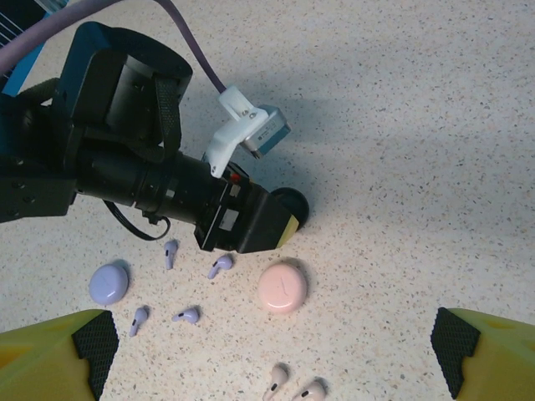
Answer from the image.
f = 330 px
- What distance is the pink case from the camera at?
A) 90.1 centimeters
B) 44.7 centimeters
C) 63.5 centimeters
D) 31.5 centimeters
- D
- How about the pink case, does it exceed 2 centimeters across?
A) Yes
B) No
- A
